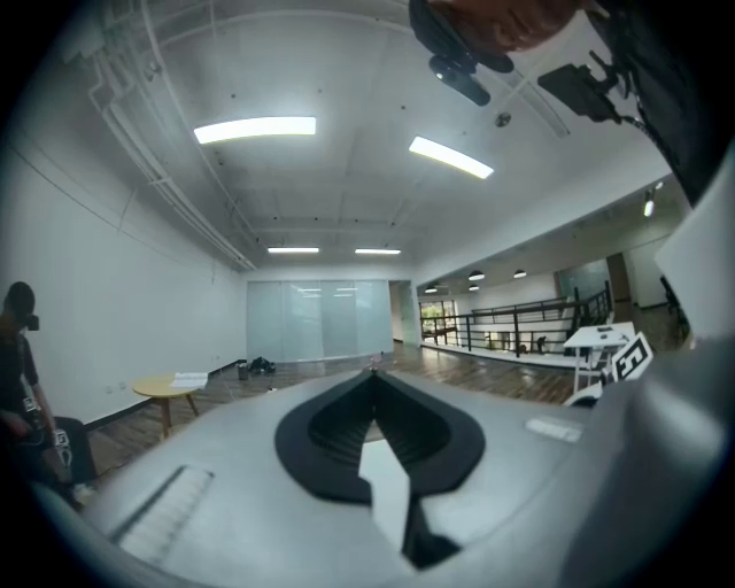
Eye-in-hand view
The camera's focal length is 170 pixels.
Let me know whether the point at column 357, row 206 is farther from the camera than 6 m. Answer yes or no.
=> no
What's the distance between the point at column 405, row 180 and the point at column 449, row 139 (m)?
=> approximately 1.09 m
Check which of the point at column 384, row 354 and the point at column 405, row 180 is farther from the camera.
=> the point at column 384, row 354
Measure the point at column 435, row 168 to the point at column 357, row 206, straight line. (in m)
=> approximately 1.76 m
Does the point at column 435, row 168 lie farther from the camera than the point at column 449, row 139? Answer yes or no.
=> yes
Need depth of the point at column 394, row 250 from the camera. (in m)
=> approximately 4.20 m
